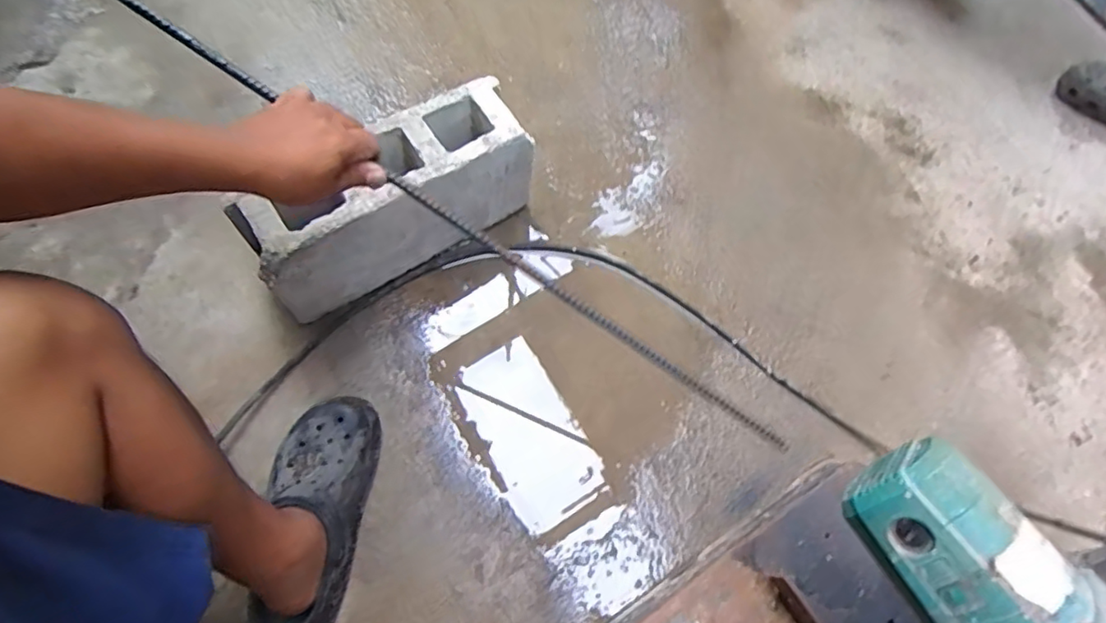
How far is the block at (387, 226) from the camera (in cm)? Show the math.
Endpoints: (259, 277), (529, 135)
Physical span ≈ 43.6 cm
Span in the image = √((529 - 259)² + (277 - 135)²) = 305 px
Focal length ≈ 590 px
Depth = focal length · physical span / span in the image = 590 · 43.6 / 305 = 84.3 cm
